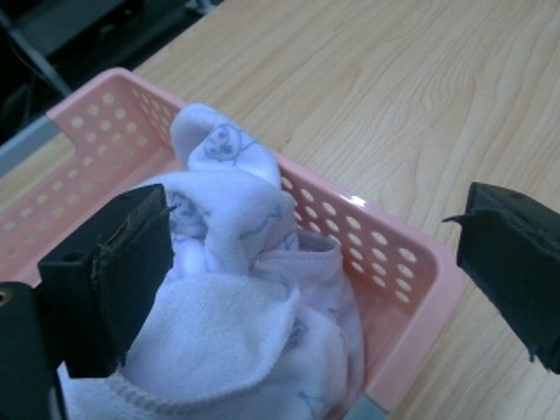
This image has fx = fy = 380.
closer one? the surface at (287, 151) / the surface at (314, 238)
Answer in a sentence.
The surface at (314, 238) is closest.
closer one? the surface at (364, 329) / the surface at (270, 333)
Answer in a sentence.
The surface at (270, 333) is closest.
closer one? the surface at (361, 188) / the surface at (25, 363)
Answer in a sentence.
The surface at (25, 363) is closest.
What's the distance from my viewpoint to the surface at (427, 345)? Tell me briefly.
Close to 13.6 cm.
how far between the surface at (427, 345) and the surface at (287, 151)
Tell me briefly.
21.3 cm
